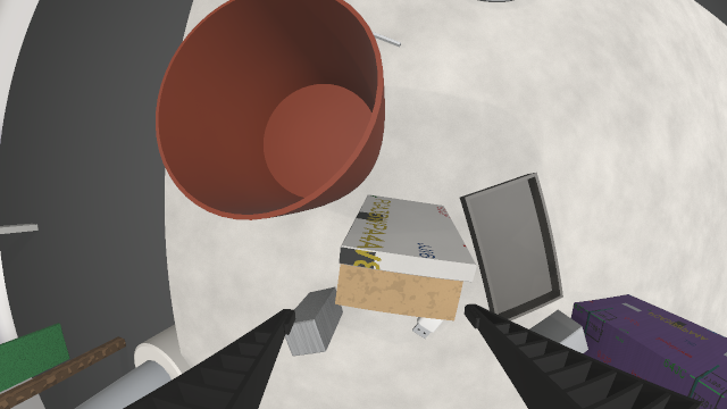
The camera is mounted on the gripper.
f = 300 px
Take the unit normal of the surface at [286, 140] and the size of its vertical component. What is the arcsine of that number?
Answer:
approximately 90 degrees
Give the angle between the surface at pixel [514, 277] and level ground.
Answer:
approximately 0 degrees
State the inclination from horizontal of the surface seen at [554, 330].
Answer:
approximately 90 degrees
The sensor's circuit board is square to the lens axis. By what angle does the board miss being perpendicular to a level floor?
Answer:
approximately 84 degrees
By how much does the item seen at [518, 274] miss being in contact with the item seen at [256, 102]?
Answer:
approximately 7 cm
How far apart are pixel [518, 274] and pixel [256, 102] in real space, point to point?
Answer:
approximately 26 cm
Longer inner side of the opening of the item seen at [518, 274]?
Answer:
approximately 11 cm
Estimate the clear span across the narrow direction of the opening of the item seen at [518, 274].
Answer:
approximately 6 cm
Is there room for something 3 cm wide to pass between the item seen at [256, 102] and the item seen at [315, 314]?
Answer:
yes
